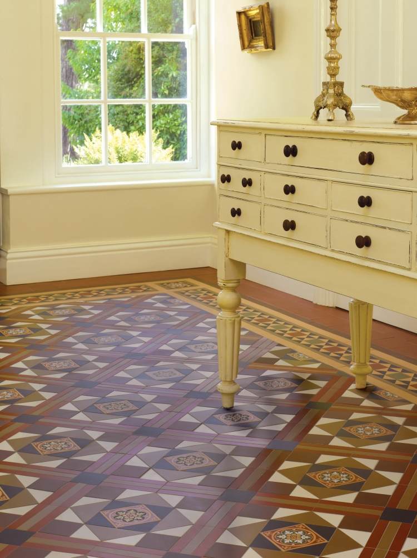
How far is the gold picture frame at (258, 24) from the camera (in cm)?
550.0
